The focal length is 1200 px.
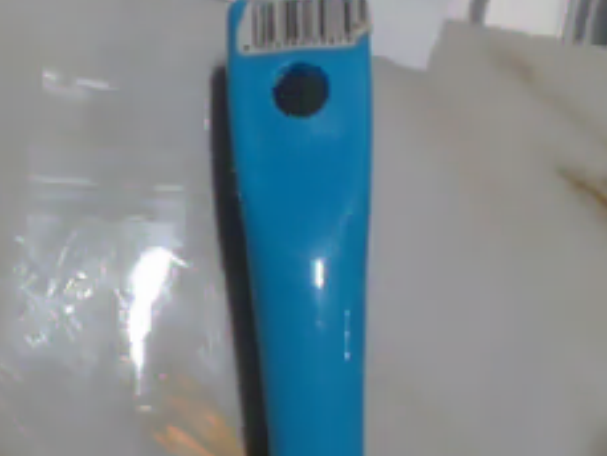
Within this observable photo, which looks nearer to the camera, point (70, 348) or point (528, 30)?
point (70, 348)

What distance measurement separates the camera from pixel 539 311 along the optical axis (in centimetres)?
26.1

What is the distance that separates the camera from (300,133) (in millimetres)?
184

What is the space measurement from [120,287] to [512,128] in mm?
89

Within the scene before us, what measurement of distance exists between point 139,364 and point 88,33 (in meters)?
0.070

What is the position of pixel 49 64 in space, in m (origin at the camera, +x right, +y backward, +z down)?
(-0.053, -0.248, -0.034)

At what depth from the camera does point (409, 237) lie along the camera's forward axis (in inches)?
10.13

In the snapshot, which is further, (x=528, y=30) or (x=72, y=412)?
(x=528, y=30)

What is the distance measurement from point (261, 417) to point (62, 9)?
9.5cm

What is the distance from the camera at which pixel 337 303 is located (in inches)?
7.19

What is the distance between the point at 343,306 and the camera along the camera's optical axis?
0.183 metres

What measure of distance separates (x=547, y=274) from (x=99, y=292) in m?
0.094

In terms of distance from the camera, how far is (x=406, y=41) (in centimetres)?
26.2

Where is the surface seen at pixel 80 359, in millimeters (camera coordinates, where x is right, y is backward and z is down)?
(-46, -243, 27)

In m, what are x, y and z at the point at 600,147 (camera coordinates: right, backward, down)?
(0.061, -0.267, -0.017)

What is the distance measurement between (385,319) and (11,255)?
7.9cm

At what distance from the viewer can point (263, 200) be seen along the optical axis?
18.4 centimetres

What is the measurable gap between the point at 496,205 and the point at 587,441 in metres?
0.052

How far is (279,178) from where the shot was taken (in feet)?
0.603

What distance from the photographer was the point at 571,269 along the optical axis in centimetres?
26.3
